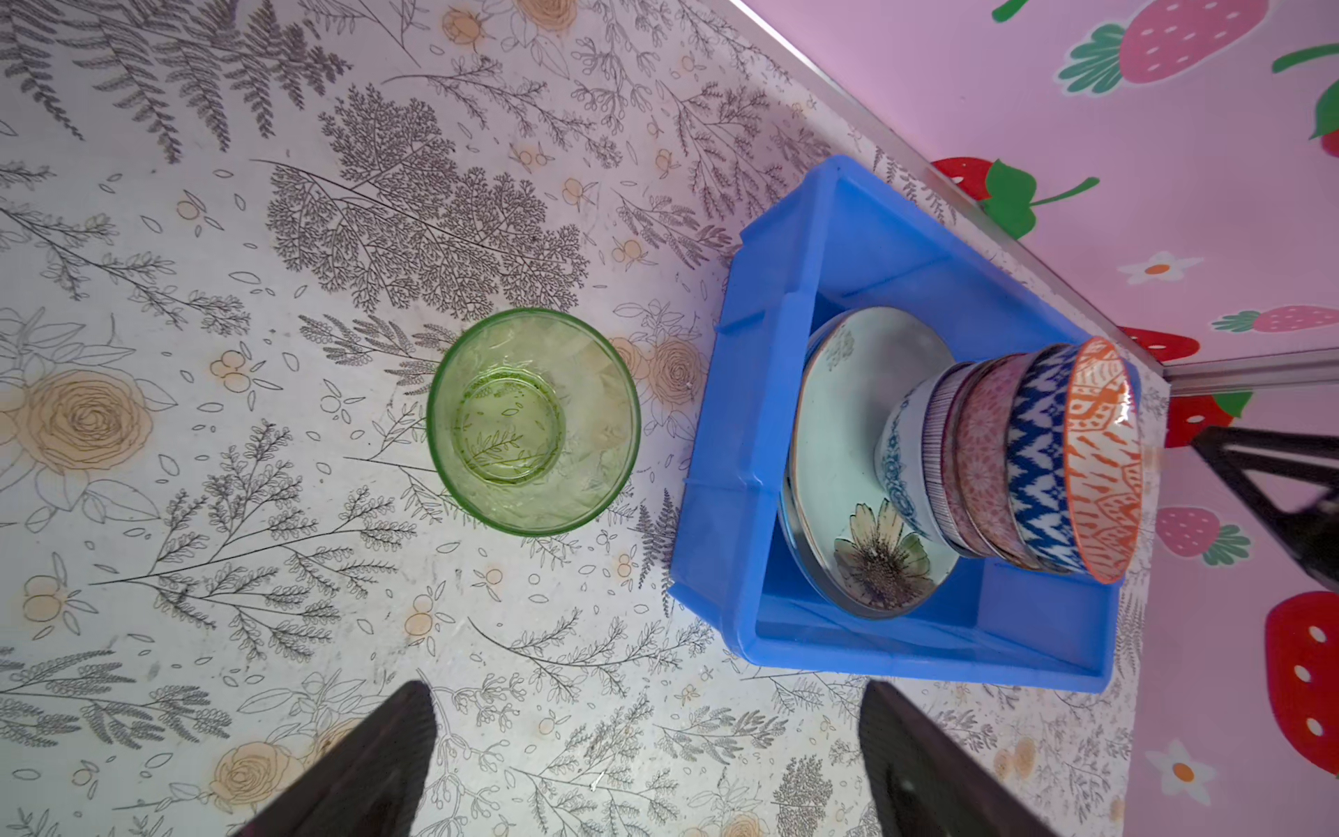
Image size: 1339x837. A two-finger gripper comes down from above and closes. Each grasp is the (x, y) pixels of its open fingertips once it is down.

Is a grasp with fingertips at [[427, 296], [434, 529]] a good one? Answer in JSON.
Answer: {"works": false, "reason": "slips"}

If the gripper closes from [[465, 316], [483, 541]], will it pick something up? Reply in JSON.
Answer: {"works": true}

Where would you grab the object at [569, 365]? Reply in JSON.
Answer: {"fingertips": [[484, 313], [485, 536]]}

